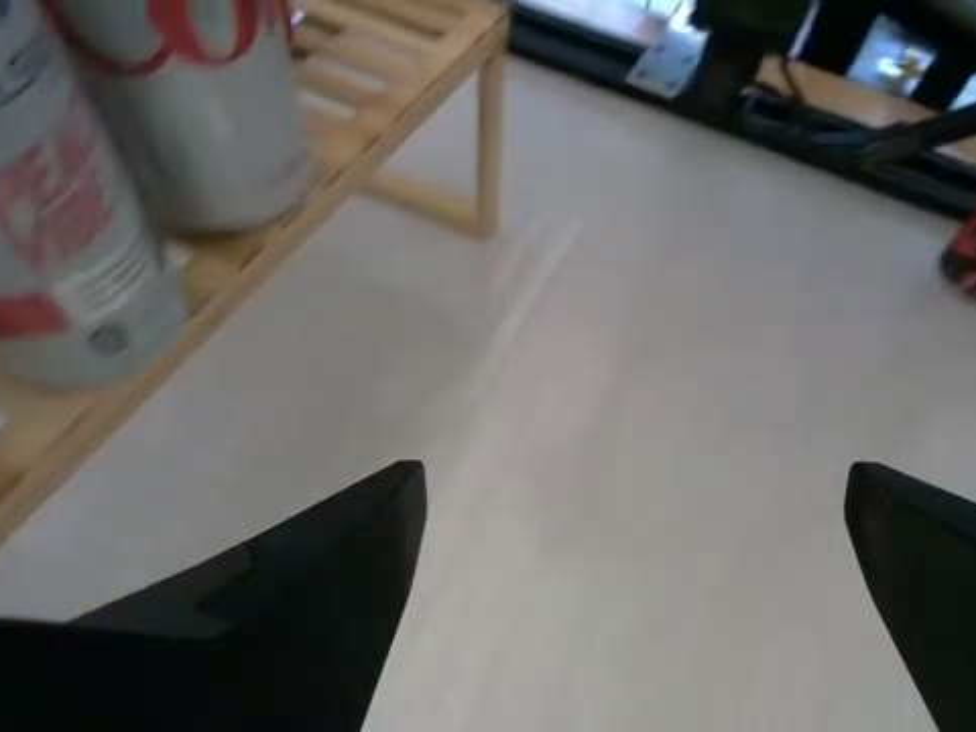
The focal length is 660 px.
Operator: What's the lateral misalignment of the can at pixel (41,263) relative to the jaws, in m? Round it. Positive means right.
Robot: -0.14
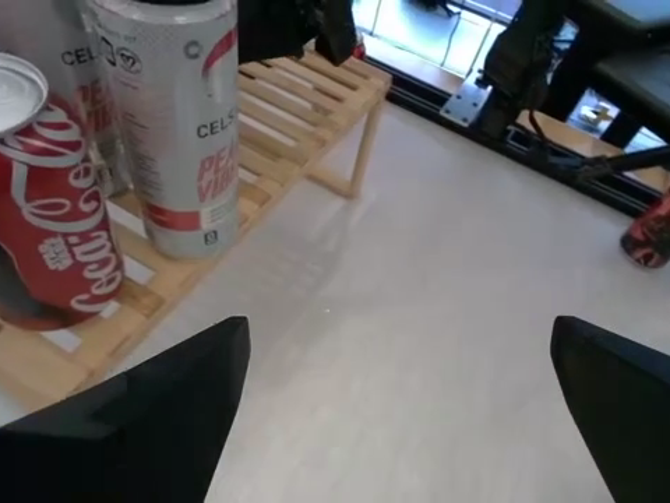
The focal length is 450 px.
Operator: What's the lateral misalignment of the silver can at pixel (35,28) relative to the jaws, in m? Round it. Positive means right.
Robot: -0.15
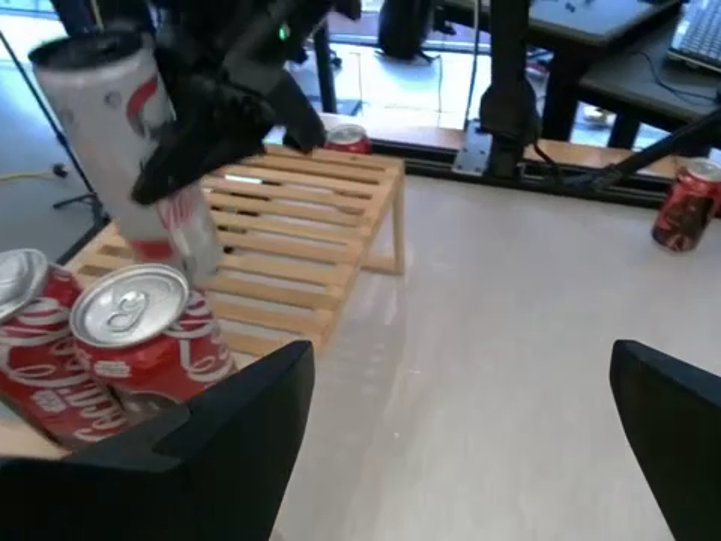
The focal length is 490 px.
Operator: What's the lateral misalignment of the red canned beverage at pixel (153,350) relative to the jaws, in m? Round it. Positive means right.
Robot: -0.13
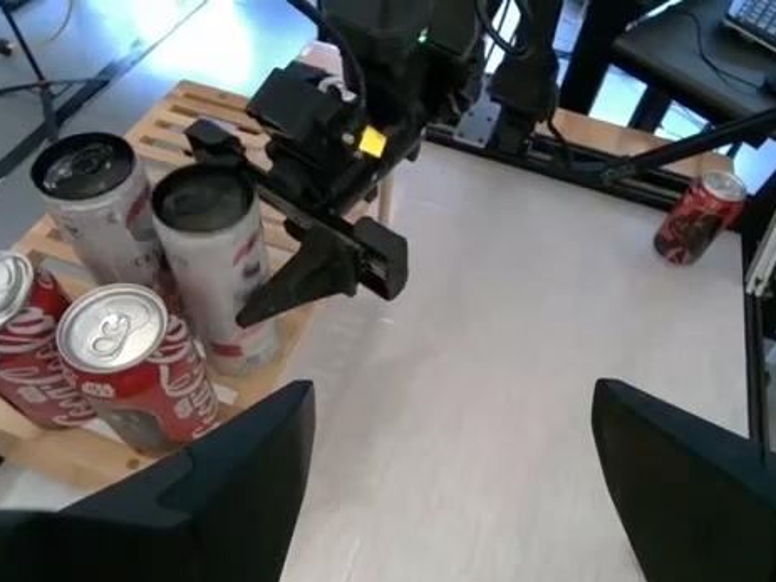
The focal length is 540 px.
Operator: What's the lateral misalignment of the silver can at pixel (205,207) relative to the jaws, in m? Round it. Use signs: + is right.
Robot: -0.12
